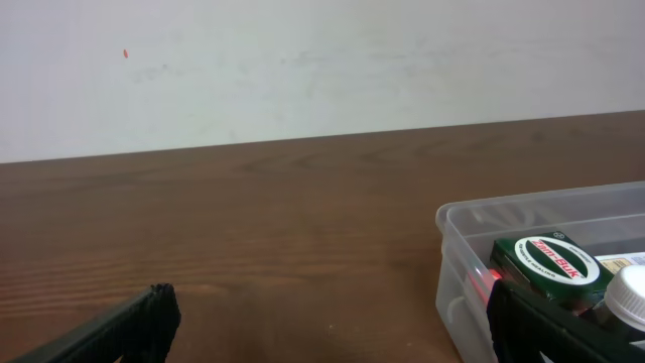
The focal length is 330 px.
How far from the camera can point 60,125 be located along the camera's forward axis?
53.6 centimetres

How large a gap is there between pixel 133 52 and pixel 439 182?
50.1cm

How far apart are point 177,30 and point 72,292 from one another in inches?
14.98

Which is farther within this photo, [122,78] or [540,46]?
[540,46]

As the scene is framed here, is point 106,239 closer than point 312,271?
No

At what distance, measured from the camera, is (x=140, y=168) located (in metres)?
0.527

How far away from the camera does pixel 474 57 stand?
0.580 meters

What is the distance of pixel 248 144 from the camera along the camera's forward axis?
599 mm

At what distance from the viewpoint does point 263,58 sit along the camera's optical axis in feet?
1.737

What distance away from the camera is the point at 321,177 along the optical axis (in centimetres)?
48.8

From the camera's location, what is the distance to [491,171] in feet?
1.613

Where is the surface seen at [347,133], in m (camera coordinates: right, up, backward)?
(0.042, 0.092, -0.620)

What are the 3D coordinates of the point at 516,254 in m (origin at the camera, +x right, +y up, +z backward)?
(0.148, -0.056, -0.251)

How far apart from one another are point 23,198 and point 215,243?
0.323 meters

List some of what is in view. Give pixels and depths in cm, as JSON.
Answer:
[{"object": "white wall", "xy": [302, 61], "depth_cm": 54.0}, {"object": "tin", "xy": [549, 262], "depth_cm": 24.1}]

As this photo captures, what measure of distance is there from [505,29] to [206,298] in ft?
2.045

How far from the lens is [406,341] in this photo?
0.263 metres

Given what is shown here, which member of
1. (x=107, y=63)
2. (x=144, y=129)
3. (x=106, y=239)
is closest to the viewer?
(x=106, y=239)
